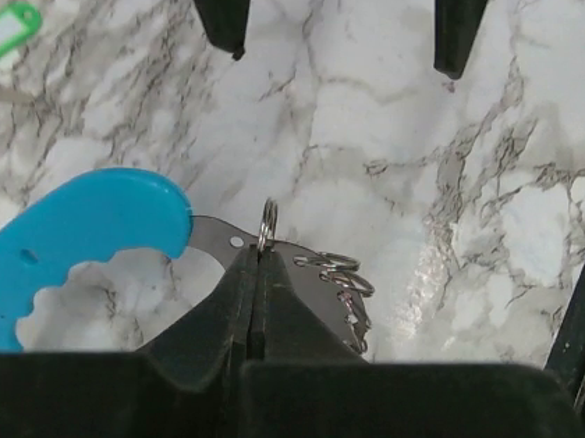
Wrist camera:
1. The point at (580, 130) is how far from the camera in cm? Number only.
31.4
2. What distance is the point at (286, 70) from the camera at in cm? Number only.
30.3
3. Determine whether the point at (112, 302) is located at a distance greater than 40 centimeters from the camera. True or false?
False
4. how far away is the point at (266, 341) from the camera in this shot
Answer in cm. Number only.
8.7
5. What is the depth value of the point at (300, 38) in cm? Number only.
30.9
6. Which has the larger distance to the camera, the point at (485, 47) or the point at (99, 324)?
point at (485, 47)
7. Give me the direct distance from the point at (300, 38) to the point at (266, 341). Answer in cm. Number only.
25.4
8. how far the point at (580, 130) from the point at (112, 302)
Answer in cm. Number only.
27.4
